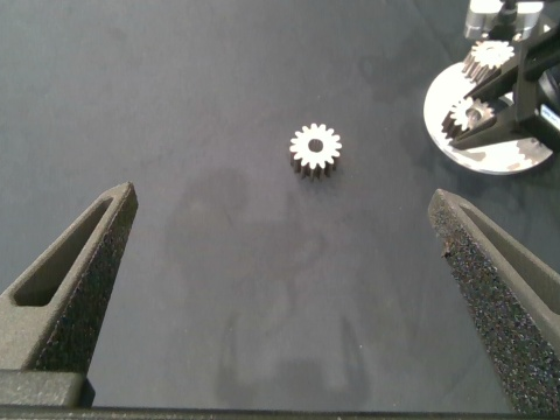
How far does the smaller gear @ (314, 147) lie from the point of view of this shot? [cm]
Somewhere near 40.0cm.
Estimate depth: the spot at pixel (401, 348). [cm]
About 34.7cm from the camera.
In this image, which is closer: the spot at pixel (96, 317) or the spot at pixel (99, 190)?
the spot at pixel (96, 317)
Is distance camera to the spot at pixel (30, 268) smaller than 10cm?
Yes
In this picture, how far from the camera is the spot at pixel (457, 396)? [cm]
Somewhere near 33.5cm.
So how far away from us is the spot at pixel (68, 137) in this picture? [cm]
Estimated at 41.6cm.
Give the 3D distance separating the spot at pixel (401, 348) and the smaller gear @ (314, 147). [cm]
About 21.0cm, straight-line.
